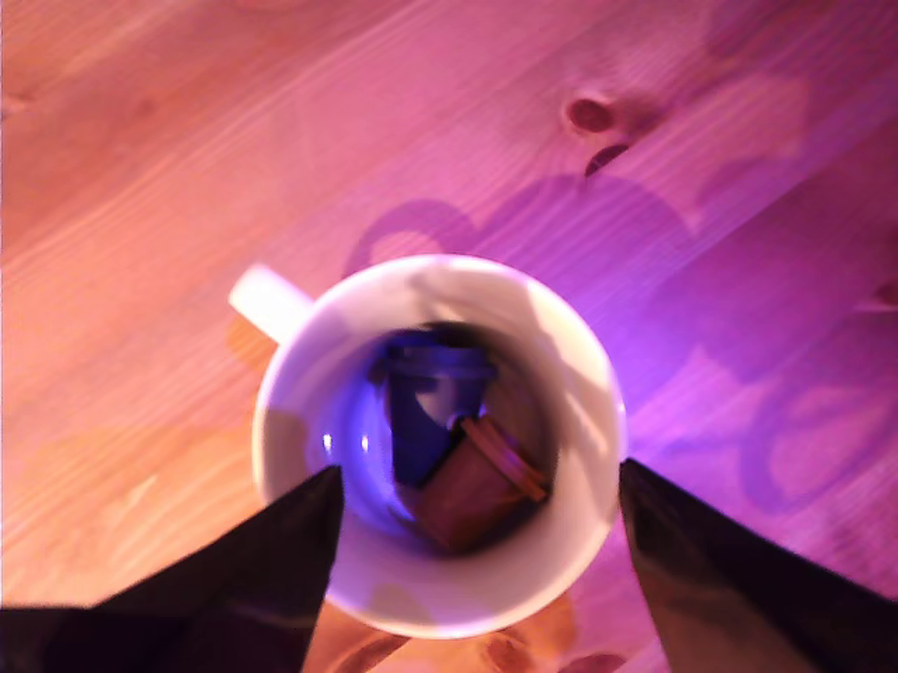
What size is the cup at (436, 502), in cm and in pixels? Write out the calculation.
True size: about 8.2 cm
Endpoints: (420, 255), (446, 637)
Size in the image = sqrt((446 - 420)^2 + (637 - 255)^2) = 383 px
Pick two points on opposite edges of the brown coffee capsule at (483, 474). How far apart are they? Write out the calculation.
True size: about 3.6 cm
Endpoints: (421, 525), (518, 447)
Size in the image = sqrt((518 - 421)^2 + (525 - 447)^2) = 124 px
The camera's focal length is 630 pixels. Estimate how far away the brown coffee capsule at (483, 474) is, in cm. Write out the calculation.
Depth = focal length * true size / size in the image = 630 * 3.6 / 124 = 18.3 cm
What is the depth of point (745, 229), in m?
0.229
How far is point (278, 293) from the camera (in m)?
0.154
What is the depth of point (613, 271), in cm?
22.6
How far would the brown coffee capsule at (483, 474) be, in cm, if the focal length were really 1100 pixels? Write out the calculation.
Depth = focal length * true size / size in the image = 1100 * 3.6 / 124 = 31.9 cm
